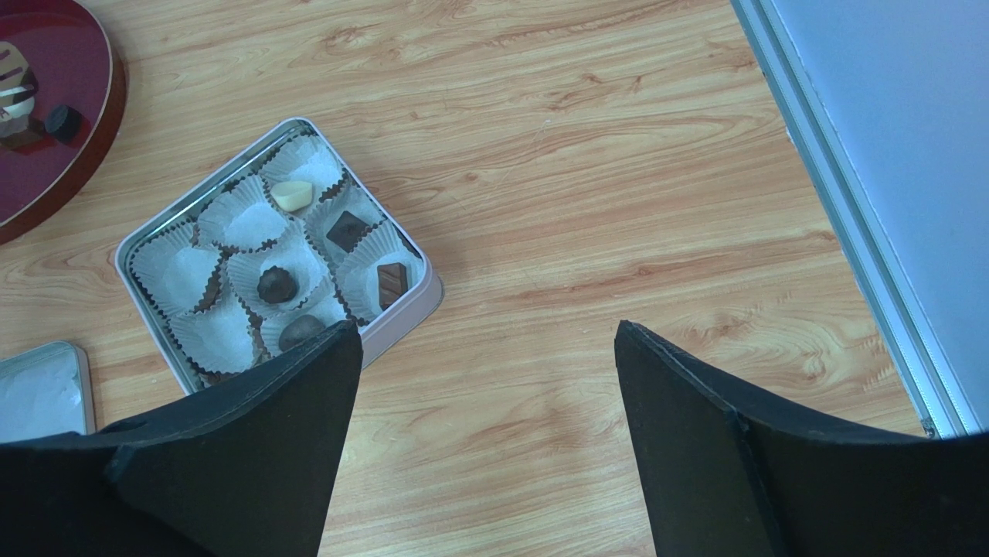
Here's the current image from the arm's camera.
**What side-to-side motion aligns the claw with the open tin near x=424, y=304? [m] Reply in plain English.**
The off-center distance of the open tin near x=424, y=304 from the gripper centerline is 0.046 meters to the left.

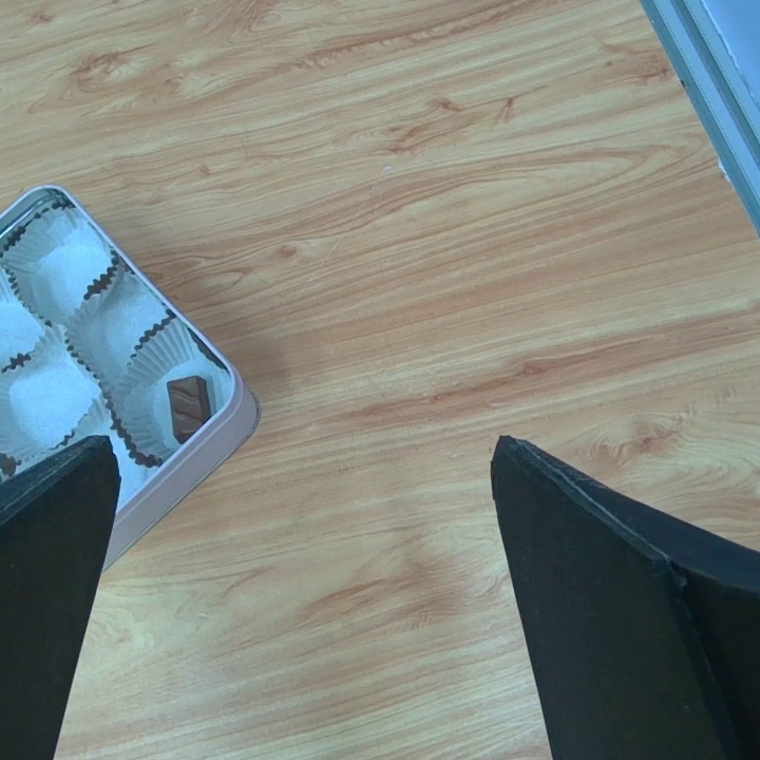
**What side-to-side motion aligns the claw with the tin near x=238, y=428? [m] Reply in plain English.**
The off-center distance of the tin near x=238, y=428 from the gripper centerline is 0.035 meters to the left.

